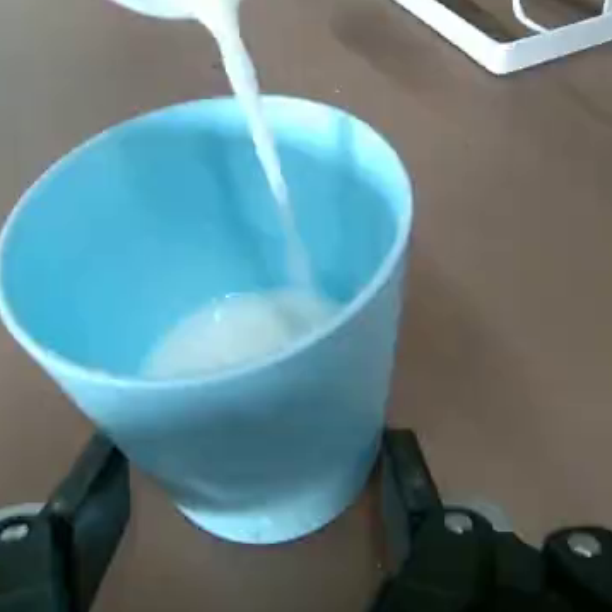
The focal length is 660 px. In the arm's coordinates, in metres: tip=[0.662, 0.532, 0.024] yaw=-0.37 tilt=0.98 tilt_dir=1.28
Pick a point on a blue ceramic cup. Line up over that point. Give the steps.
Blue ceramic cup: pixel (209, 335)
Going straight down, the gripper lands at: (272, 488)
Gap right in the picture ≈ -0.013 m
Gap up in the picture ≈ 0.027 m
Picture right, in the arm's axes = (cos(yaw), sin(yaw)) = (cos(-0.37), sin(-0.37)) = (0.932, -0.362)
Picture up, in the arm's axes = (-sin(yaw), cos(yaw)) = (0.362, 0.932)
Move = gap right × picture right + gap up × picture up = -0.013 × (0.932, -0.362) + 0.027 × (0.362, 0.932) = (-0.002, 0.030) m
Target = tip + move = (0.662, 0.532) + (-0.002, 0.030) = (0.660, 0.562) m
Distance to move = √((-0.002)² + 0.030²) = 0.030 m
Lined up already (within 0.02 m)? 0.030 ≥ 0.02, so no
